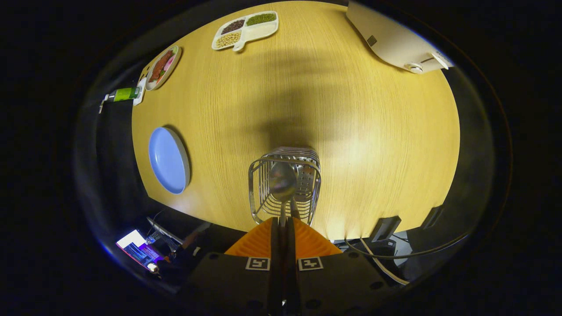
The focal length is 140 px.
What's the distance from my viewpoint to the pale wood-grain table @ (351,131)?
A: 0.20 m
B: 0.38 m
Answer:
A
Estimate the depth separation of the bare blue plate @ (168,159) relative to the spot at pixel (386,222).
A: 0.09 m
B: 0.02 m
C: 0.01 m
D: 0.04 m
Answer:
A
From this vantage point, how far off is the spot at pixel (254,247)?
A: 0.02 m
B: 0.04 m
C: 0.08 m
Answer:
C
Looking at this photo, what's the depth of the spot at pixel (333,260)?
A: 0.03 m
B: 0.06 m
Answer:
B
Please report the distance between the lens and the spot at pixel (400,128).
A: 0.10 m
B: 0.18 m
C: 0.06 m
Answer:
B
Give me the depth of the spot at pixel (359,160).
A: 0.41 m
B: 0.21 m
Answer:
B
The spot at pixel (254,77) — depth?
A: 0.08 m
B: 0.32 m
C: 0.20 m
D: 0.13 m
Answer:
C
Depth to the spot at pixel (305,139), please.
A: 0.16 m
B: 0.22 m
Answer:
B
